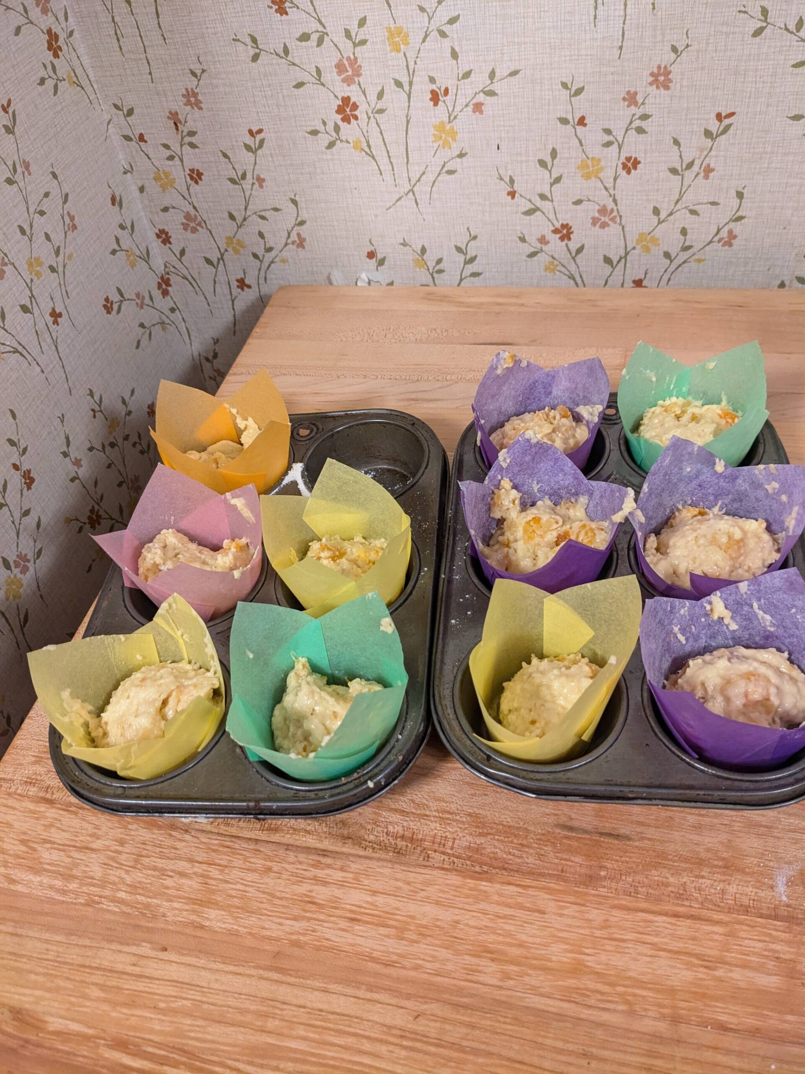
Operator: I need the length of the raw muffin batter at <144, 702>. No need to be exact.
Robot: ~66 millimetres.
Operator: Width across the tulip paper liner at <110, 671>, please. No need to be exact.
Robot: ~88 millimetres.
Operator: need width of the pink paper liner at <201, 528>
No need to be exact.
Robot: ~77 millimetres.
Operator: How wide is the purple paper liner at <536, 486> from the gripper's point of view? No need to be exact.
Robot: ~78 millimetres.
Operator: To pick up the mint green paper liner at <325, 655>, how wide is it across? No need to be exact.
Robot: ~81 millimetres.
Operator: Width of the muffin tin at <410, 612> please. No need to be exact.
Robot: ~178 millimetres.
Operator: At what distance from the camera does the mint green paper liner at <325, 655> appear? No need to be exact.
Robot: ~470 millimetres.
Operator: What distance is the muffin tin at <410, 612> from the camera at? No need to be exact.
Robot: ~496 millimetres.
